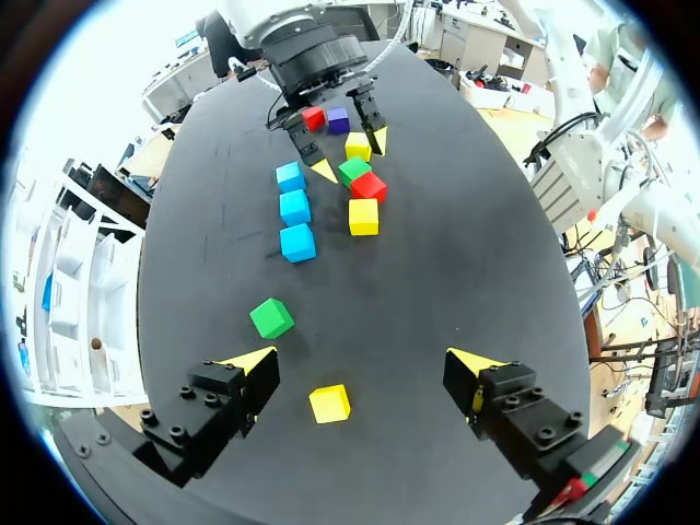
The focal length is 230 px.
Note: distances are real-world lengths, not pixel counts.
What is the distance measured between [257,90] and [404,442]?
0.729m

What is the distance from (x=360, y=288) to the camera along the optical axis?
0.804 feet

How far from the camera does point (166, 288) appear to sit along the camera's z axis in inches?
10.30

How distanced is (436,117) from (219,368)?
1.414 feet

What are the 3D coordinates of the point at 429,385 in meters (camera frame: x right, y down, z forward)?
(0.071, 0.122, 0.209)

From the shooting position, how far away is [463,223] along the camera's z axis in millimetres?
259

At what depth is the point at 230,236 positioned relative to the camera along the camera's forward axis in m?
0.276

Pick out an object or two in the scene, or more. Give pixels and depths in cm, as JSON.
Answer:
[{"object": "lone yellow cube", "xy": [328, 403], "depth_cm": 18.4}]

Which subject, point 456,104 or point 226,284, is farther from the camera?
point 456,104

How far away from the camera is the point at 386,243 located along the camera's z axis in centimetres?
25.8

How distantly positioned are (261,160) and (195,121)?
0.366 meters

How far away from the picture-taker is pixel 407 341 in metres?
0.225

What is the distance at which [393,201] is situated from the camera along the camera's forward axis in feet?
0.896

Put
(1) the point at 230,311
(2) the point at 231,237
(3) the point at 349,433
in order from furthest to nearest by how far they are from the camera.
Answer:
(2) the point at 231,237
(1) the point at 230,311
(3) the point at 349,433

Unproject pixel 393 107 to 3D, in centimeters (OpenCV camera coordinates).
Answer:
(5.8, -28.2, 33.3)

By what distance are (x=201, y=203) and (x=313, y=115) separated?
0.229 metres

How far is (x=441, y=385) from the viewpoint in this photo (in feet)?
0.681
